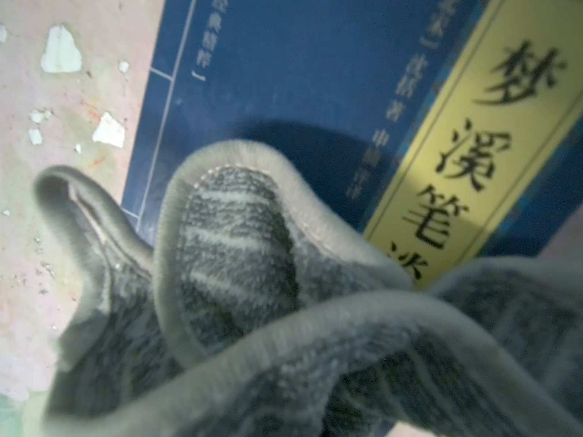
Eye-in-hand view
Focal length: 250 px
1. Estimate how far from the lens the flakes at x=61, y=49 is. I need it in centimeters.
9.4 cm.
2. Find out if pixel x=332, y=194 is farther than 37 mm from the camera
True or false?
True.
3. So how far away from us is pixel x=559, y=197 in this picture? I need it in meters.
0.080 m.
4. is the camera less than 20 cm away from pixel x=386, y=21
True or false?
True.
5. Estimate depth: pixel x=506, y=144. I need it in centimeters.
7.8 cm.
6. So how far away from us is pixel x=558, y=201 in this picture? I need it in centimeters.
8.0 cm.
